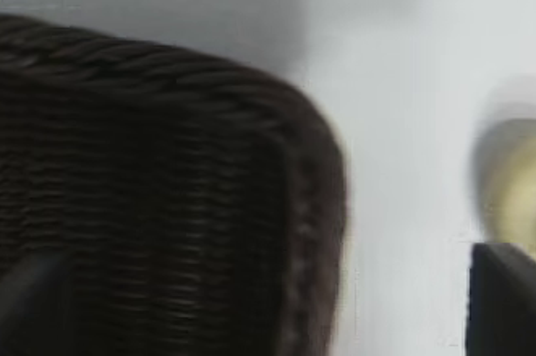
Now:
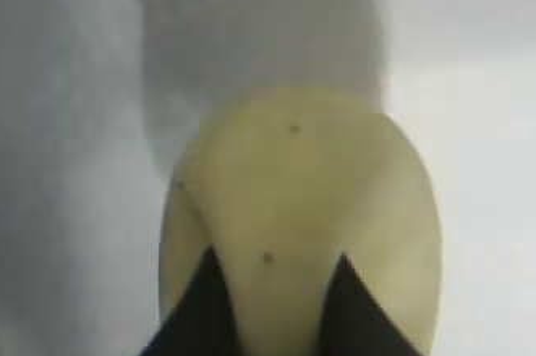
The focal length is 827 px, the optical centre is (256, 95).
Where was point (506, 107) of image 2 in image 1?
out of view
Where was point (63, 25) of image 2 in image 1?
[428, 79]
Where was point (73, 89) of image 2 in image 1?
[423, 121]
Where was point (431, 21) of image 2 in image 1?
out of view
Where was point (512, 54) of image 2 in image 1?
out of view
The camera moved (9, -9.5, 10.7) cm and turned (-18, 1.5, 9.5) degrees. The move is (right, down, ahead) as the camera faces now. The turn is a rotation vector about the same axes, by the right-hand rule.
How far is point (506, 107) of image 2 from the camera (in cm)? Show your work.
Match in image 1: out of view, so can't triangulate
Depth ≈ 17.1 cm
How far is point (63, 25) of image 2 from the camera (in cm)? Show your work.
Match in image 1: (428, 79)
Lens distortion: small
With the camera's turn undone = (428, 79) rotated by (18, -1.5, -9.5) degrees = (388, -218)
Shift in x = 388 - 63 = 325 px
Pixels from centre = 388 - 256 = 132 px
Depth = (focal length × move right - pixels from centre × move ahead) / shift = (827 × 9 - 132 × 10.7) / 325 = (7443 - 1412.4) / 325 = 6030.6 / 325 = 18.6 cm
